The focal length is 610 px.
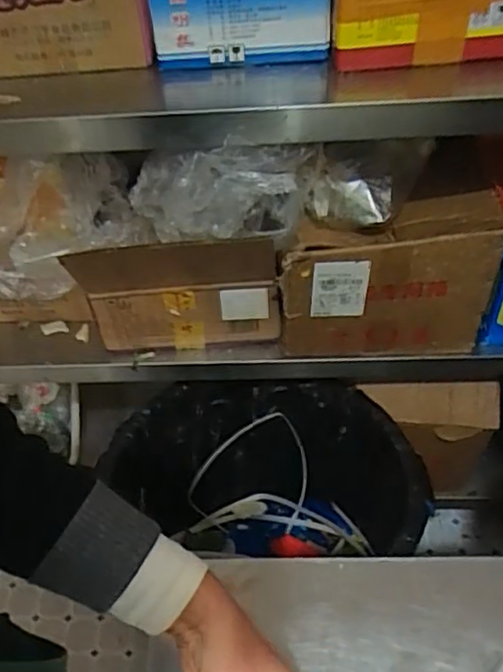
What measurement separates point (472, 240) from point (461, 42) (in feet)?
0.80

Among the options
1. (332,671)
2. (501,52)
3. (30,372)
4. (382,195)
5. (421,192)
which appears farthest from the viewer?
(30,372)

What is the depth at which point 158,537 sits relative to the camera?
43.4cm

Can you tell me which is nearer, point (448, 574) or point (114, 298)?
point (448, 574)

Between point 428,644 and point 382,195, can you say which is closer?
point 428,644

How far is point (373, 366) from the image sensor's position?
3.336 feet

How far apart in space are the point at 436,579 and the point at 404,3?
2.014 ft

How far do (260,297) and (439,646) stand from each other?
1.815 ft

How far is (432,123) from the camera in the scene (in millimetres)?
746

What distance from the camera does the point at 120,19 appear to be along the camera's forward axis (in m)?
0.76

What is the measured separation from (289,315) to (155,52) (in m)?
0.40

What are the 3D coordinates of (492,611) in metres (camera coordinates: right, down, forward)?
(0.219, 0.251, 0.557)

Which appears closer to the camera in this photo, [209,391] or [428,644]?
[428,644]

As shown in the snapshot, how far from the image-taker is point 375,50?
2.445ft

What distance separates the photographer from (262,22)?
737mm

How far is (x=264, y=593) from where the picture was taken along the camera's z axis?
57.5 cm

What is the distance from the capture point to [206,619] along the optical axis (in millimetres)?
416

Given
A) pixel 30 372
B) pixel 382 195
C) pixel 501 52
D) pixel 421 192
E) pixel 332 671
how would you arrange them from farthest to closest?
pixel 30 372 > pixel 421 192 > pixel 382 195 > pixel 501 52 > pixel 332 671

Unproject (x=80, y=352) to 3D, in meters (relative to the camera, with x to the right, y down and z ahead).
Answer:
(-0.293, 0.028, 1.043)

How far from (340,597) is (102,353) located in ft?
2.01

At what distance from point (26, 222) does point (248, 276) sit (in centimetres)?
33.1

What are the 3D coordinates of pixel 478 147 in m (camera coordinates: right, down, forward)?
(0.323, -0.267, 0.898)

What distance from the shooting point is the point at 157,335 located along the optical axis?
3.351 feet
